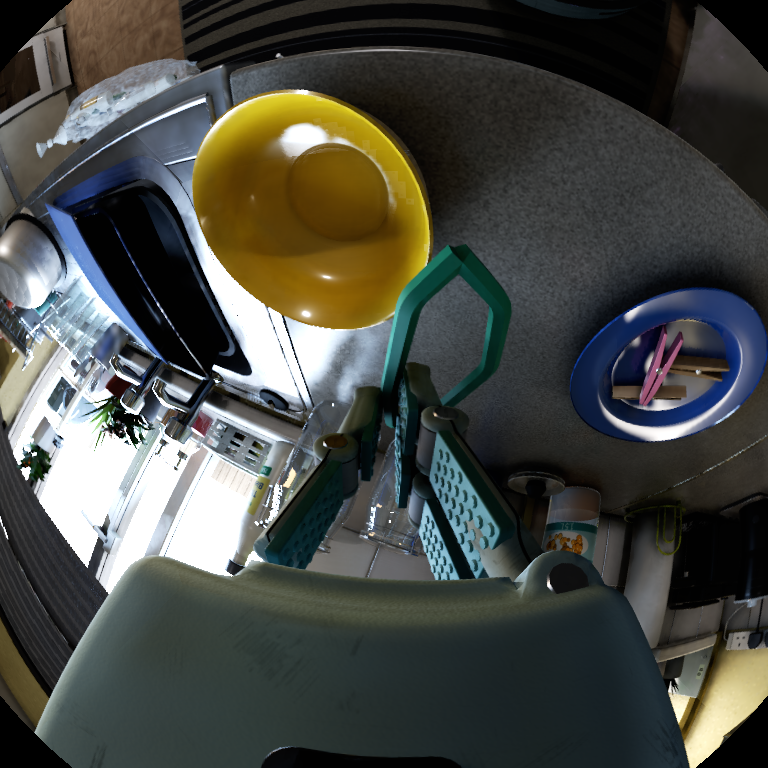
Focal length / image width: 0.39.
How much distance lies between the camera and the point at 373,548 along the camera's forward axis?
44.3 cm

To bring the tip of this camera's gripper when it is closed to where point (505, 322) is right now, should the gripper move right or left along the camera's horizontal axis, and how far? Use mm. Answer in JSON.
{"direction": "right", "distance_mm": 40}

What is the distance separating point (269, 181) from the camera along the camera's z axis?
0.156 metres

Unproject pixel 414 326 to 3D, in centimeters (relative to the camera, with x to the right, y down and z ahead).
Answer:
(1.0, -1.9, 9.5)

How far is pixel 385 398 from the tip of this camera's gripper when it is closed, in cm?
1.0

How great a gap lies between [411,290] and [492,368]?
5.6 centimetres

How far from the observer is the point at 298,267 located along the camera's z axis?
0.202 meters

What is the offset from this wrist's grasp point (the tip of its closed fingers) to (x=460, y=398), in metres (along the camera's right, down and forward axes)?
(0.034, -0.009, 0.009)

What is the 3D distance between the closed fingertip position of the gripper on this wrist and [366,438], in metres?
0.032

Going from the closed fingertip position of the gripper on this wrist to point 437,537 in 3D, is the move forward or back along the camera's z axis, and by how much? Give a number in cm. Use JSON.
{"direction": "back", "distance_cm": 5.1}

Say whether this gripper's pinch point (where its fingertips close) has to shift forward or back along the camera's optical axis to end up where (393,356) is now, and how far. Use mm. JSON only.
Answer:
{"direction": "back", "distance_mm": 23}

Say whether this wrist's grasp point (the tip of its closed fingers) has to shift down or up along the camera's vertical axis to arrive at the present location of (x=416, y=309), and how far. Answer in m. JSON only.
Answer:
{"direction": "up", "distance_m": 0.039}

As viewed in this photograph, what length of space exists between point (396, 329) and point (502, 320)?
1.44 inches

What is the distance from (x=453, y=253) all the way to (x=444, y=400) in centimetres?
8.5

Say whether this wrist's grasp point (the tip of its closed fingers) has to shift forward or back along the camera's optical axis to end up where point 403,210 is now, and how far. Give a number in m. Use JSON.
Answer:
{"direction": "forward", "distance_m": 0.022}

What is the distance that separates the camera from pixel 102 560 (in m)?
0.471

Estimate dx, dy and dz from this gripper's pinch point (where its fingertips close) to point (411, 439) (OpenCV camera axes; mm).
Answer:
(7, 2, -33)

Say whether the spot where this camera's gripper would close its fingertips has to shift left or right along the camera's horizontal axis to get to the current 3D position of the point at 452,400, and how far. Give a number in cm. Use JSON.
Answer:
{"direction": "right", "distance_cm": 3.1}

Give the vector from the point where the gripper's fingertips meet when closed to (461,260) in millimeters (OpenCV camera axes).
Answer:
(19, -50, -56)

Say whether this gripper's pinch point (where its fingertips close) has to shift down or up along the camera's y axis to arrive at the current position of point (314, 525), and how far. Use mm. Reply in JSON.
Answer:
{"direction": "down", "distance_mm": 20}
